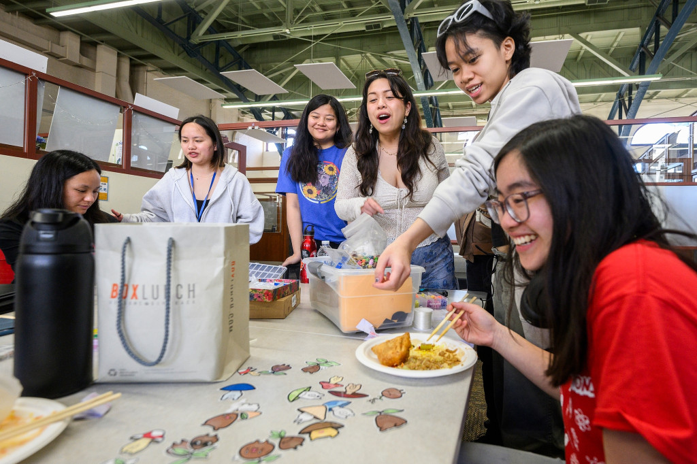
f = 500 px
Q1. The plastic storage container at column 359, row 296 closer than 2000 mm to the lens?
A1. Yep.

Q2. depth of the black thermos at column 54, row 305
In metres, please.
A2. The black thermos at column 54, row 305 sits about 0.671 m away.

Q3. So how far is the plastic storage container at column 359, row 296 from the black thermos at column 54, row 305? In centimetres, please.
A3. Just about 59.4 cm.

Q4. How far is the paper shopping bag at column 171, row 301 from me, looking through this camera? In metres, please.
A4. Close to 0.745 m.

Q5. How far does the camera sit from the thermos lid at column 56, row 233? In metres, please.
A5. Approximately 0.671 m.

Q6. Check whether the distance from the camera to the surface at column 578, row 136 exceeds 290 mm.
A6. Yep.

